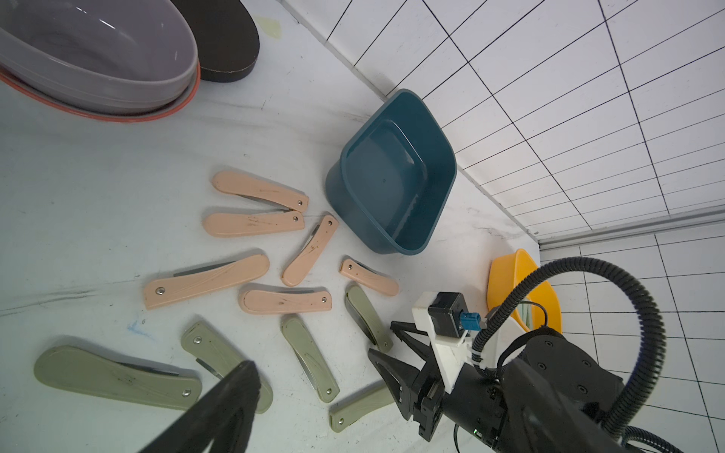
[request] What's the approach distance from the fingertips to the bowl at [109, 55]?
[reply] 178 millimeters.
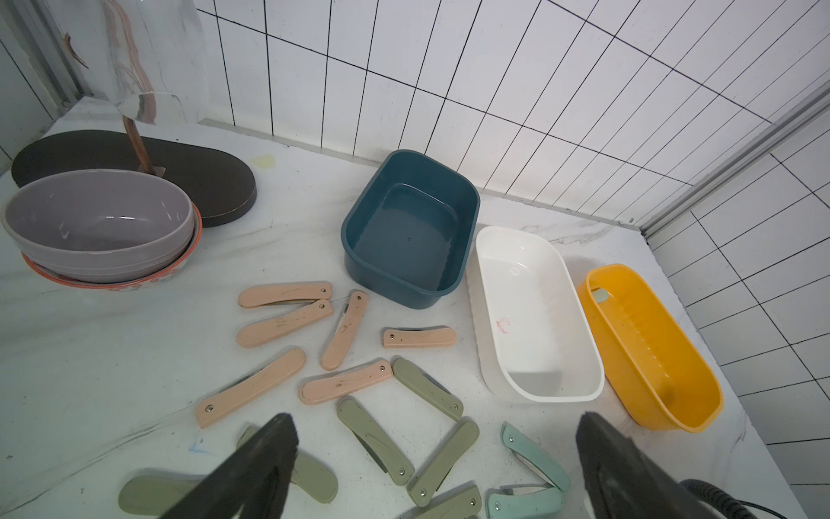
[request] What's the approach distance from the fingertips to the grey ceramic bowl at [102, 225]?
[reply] 205 millimeters.
